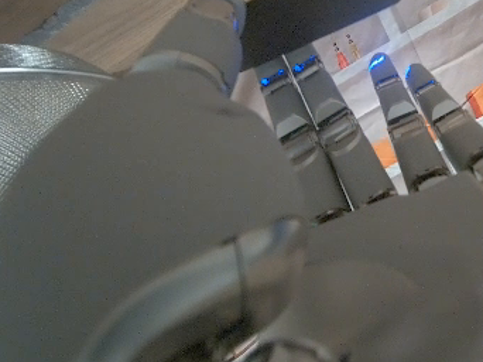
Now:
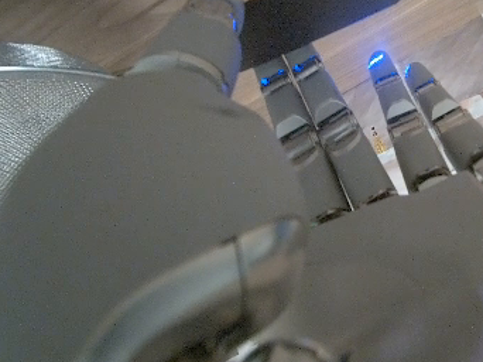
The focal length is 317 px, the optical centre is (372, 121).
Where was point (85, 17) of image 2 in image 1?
out of view
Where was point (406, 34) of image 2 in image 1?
out of view
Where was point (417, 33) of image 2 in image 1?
out of view
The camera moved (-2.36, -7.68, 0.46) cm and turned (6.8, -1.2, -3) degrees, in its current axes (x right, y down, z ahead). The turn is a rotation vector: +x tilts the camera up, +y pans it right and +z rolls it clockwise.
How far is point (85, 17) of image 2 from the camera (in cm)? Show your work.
Same point in image 1: out of view, so can't triangulate
Depth ≈ 16.0 cm
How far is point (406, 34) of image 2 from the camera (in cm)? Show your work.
Same point in image 1: out of view, so can't triangulate
Depth ≈ 41.4 cm
